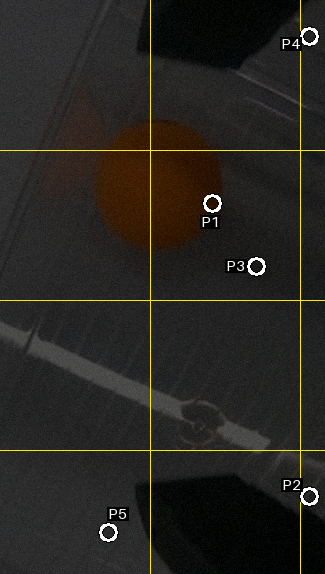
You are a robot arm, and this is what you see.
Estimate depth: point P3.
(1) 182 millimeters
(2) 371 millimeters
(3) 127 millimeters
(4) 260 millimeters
1
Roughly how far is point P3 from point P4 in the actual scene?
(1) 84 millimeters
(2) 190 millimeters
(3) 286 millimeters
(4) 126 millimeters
1
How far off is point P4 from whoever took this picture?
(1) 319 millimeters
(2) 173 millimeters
2
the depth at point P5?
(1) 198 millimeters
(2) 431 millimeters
1
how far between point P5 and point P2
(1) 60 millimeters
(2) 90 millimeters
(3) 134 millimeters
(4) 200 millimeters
2
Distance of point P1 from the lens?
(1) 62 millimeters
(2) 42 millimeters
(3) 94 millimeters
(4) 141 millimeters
4
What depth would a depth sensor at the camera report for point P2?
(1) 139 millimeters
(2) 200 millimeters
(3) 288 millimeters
2
